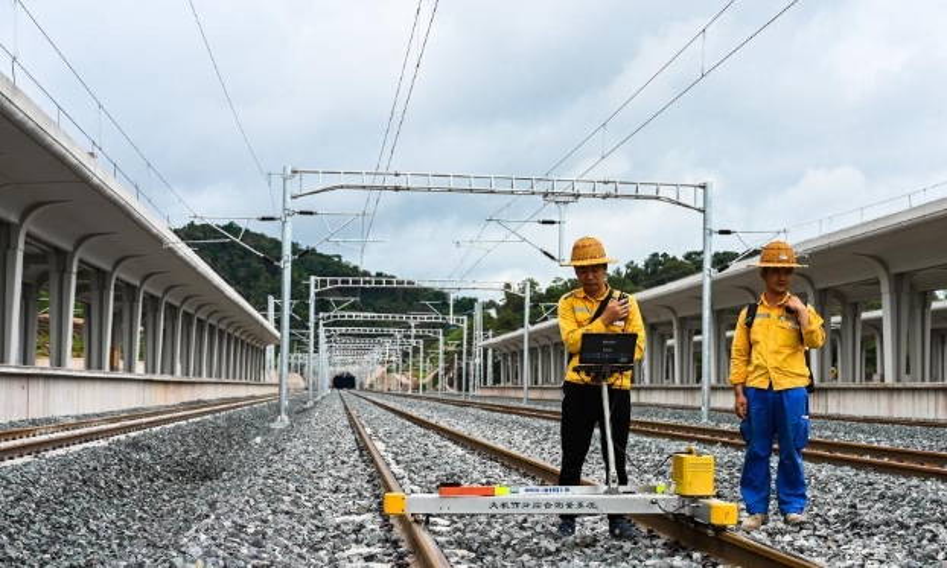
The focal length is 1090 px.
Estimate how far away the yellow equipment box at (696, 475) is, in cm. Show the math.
Endpoints: (693, 447), (693, 497)
Real size: about 29.5 cm
Apparent size = 497 - 447 = 50 px
Distance from the camera = focal length * real size / apparent size = 1090 * 29.5 / 50 = 643.1 cm
